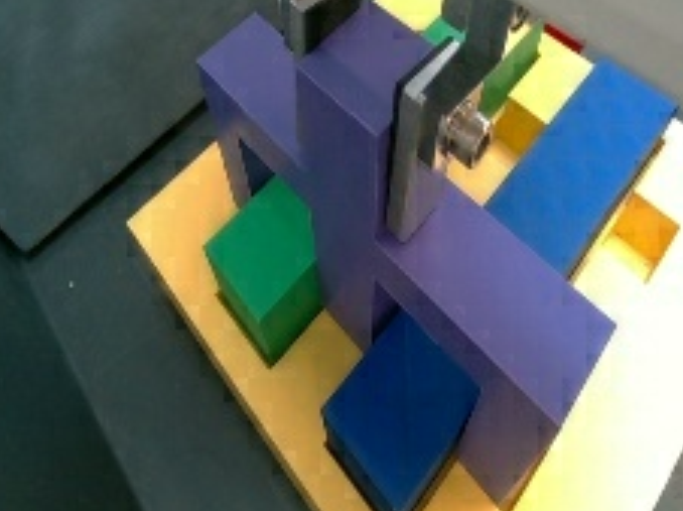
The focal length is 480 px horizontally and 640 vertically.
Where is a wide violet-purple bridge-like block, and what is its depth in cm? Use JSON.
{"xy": [321, 122], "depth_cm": 13.4}
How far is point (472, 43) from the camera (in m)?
0.107
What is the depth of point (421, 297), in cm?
14.0
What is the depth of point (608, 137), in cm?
20.5
